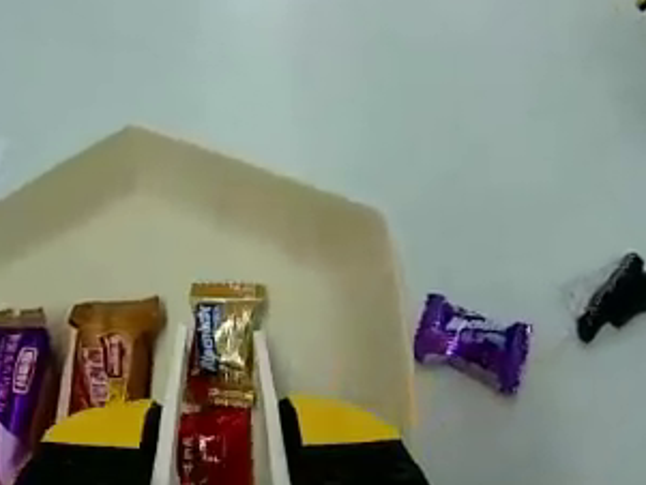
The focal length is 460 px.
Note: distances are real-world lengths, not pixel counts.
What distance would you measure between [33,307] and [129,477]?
0.399ft

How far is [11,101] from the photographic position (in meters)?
0.231

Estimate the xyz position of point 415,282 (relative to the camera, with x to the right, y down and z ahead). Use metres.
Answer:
(0.036, 0.015, 0.171)

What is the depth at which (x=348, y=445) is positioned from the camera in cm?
8.5

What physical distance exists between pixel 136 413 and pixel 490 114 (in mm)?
201

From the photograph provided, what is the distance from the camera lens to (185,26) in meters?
0.255

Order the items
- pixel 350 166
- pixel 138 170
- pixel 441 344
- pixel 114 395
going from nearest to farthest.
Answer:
pixel 114 395 → pixel 441 344 → pixel 138 170 → pixel 350 166

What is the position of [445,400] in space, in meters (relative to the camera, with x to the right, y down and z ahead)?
(0.045, 0.055, 0.149)

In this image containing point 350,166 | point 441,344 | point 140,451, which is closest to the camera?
point 140,451

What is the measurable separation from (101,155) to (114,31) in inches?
5.97

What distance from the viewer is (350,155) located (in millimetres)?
200

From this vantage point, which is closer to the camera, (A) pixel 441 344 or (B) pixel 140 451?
(B) pixel 140 451

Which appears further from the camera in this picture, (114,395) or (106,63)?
(106,63)

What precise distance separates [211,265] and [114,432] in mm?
90

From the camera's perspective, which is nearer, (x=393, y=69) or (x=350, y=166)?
(x=350, y=166)

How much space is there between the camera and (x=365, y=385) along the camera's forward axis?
0.465 ft

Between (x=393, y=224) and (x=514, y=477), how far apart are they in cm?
11.0

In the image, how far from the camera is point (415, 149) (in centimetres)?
20.1

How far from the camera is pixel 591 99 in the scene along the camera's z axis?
0.218 meters

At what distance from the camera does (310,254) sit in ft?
0.538

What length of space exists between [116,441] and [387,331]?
8.3 cm

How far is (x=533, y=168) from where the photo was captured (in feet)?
0.640

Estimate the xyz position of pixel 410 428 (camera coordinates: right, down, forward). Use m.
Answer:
(0.027, 0.051, 0.118)
